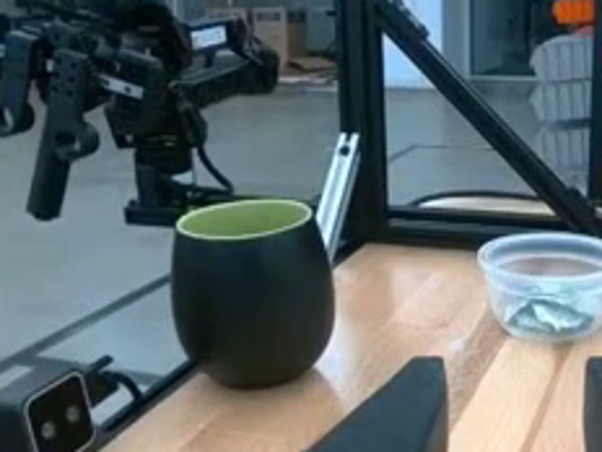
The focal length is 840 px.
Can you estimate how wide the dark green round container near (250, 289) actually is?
Approx. 0.093 m
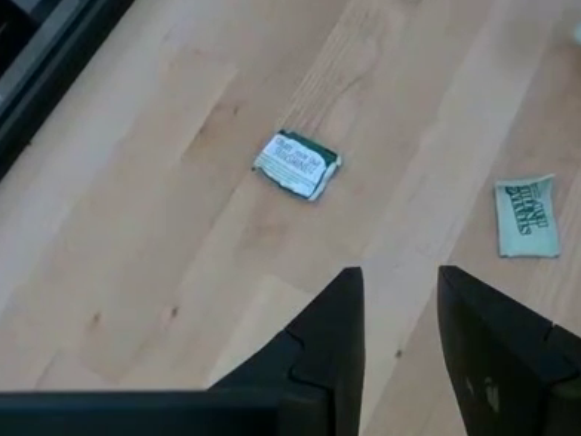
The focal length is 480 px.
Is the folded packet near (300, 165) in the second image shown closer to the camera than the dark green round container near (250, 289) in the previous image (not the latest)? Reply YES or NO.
YES
